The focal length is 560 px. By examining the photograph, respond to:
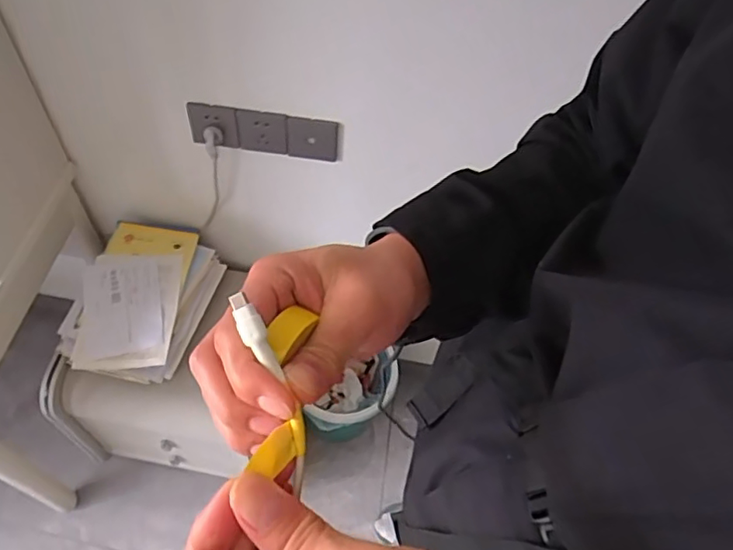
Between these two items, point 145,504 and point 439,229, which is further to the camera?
point 145,504

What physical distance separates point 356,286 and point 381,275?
1.9 cm

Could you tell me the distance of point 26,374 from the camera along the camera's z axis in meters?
1.507

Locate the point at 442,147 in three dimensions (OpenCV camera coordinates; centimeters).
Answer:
(11.7, -20.6, 92.8)

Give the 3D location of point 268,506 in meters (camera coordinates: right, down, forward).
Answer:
(-0.039, 0.089, 0.218)

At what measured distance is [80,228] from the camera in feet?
3.703

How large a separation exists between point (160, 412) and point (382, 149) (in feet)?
2.171

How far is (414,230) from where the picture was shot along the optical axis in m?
0.361

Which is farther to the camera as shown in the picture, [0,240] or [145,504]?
[145,504]

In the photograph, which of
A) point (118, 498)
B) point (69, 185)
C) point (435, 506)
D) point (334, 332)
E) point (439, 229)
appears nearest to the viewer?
point (334, 332)

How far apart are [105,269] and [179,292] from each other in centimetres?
15.7

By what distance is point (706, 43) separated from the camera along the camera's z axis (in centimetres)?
29.1

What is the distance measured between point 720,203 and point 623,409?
0.310ft

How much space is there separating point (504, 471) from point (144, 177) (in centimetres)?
104.5

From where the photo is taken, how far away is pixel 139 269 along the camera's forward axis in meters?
1.071

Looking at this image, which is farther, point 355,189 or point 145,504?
point 145,504

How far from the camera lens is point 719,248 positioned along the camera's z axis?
0.248 m

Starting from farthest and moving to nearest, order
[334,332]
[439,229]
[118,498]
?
[118,498] > [439,229] > [334,332]

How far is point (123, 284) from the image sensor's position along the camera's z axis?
1.053 meters

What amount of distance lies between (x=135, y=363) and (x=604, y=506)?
885mm

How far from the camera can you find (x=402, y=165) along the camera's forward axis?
3.155 ft

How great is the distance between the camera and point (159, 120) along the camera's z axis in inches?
43.69

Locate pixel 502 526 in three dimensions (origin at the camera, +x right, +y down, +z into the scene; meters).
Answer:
(0.085, 0.162, 0.390)
